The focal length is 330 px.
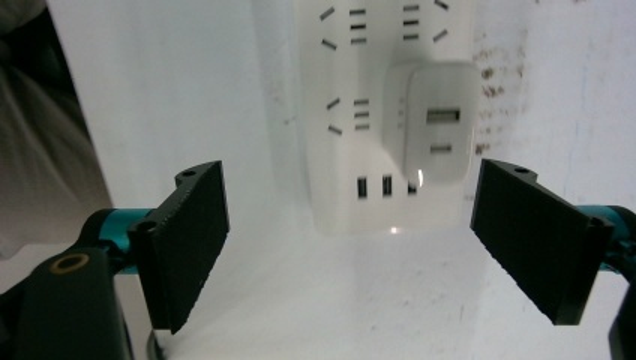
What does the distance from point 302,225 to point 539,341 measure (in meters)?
0.216

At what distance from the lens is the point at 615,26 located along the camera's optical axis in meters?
0.183

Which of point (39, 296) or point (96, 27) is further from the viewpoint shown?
point (96, 27)

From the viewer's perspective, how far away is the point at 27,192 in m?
0.334

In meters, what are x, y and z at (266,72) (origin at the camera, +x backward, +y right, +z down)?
(-0.190, -0.030, -0.062)

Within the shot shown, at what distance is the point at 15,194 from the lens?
1.088ft

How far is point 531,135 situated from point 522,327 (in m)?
0.156

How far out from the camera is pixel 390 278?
0.238m

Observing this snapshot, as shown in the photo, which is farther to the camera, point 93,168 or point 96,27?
point 93,168

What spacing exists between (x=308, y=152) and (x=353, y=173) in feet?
0.090

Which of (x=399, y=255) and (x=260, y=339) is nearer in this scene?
(x=399, y=255)

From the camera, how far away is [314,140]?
17.4 cm

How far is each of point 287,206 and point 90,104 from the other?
0.440ft

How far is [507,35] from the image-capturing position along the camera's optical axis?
18.4 cm

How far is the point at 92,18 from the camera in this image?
17.9 cm

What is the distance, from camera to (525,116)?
19.9cm

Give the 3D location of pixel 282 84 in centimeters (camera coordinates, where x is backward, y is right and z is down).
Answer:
(-19.2, -2.1, -5.6)
